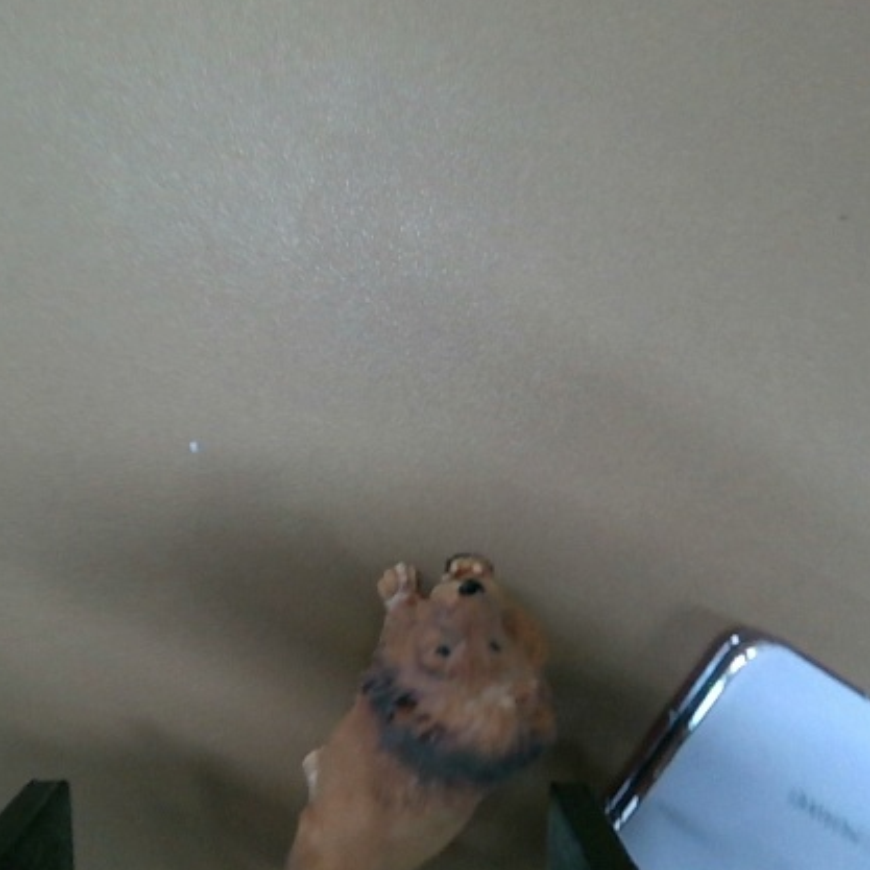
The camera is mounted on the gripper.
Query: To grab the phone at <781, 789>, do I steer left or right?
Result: It's right for the phone at <781, 789>.
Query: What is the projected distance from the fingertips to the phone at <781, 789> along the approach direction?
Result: 3.0 cm along the approach axis.
